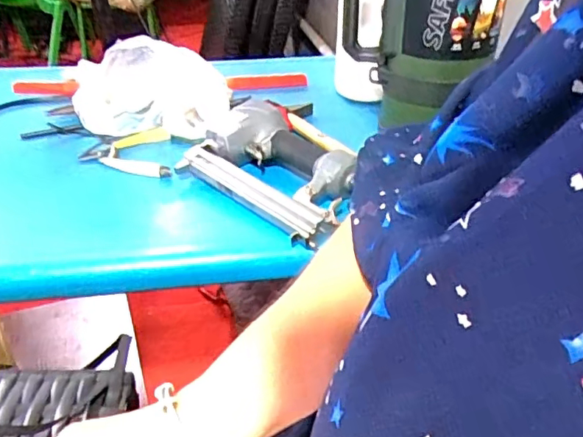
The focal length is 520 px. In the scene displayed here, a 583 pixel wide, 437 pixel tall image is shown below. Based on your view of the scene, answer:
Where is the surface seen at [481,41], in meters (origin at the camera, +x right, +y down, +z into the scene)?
(0.226, -0.210, 0.621)

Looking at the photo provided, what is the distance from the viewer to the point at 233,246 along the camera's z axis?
1.808ft

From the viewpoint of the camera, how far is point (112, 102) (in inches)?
31.03

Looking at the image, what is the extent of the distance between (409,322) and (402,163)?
7.49 inches

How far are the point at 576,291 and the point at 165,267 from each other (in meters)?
0.445

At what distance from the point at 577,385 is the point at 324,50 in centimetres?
198.7

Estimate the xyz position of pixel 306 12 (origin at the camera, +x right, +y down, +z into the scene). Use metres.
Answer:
(0.060, -0.821, 2.089)

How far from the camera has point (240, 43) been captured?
207.3 cm

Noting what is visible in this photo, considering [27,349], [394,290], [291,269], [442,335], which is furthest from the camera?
[27,349]

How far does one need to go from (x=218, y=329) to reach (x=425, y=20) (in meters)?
0.785

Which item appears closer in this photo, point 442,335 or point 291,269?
point 442,335

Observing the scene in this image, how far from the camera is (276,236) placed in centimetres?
55.0

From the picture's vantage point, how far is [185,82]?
2.664 feet

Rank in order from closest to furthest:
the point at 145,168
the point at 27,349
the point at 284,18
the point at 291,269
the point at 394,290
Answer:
1. the point at 394,290
2. the point at 291,269
3. the point at 145,168
4. the point at 27,349
5. the point at 284,18

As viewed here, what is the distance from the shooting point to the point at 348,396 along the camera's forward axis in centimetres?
17.7

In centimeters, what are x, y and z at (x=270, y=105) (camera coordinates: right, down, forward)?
(-2.8, -15.1, 70.2)

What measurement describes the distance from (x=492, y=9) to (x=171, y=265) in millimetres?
463

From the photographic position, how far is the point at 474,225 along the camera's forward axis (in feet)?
0.510

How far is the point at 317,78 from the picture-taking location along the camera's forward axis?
3.132 ft

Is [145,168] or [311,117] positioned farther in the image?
[311,117]

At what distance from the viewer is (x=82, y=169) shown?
69.6 cm

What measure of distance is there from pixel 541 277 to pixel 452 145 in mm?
71

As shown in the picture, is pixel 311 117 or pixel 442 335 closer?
pixel 442 335
